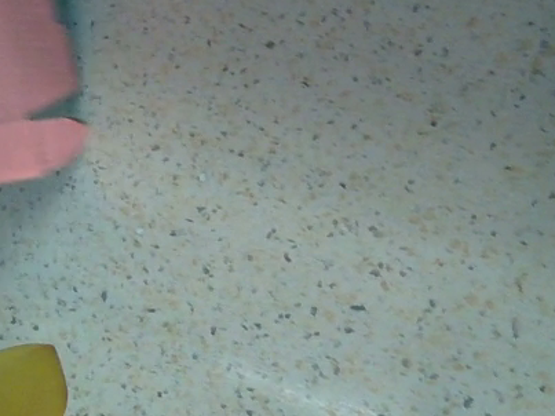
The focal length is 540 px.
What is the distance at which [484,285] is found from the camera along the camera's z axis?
0.582 ft

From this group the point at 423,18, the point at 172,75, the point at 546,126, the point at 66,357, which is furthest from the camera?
the point at 66,357

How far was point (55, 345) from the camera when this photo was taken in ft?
0.90

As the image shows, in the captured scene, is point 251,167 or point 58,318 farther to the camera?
point 58,318

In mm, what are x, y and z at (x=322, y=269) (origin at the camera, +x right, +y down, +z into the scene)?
(18, 23, 206)

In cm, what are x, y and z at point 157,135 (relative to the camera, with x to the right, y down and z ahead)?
(-5.4, -3.3, 24.6)

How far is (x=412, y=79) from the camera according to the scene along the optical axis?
19.0 centimetres

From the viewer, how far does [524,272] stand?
0.562ft

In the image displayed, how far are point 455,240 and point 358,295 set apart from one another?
4.1 centimetres

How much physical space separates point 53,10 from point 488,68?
21.6 centimetres

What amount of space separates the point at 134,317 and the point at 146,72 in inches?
4.38

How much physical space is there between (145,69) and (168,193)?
0.196 feet

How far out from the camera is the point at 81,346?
265 millimetres

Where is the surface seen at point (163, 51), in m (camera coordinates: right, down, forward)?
(-0.052, -0.071, 0.246)

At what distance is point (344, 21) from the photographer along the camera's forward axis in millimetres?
204

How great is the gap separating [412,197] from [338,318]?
0.174 ft

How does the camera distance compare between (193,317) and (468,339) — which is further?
(193,317)

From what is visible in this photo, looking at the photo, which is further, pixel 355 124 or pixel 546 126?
pixel 355 124

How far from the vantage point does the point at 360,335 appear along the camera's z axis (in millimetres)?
198

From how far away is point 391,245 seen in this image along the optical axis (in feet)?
0.63

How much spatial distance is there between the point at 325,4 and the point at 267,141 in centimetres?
5.9

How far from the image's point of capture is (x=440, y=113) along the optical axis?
7.29 inches

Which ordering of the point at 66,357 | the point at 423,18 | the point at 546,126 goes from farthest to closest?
the point at 66,357 → the point at 423,18 → the point at 546,126
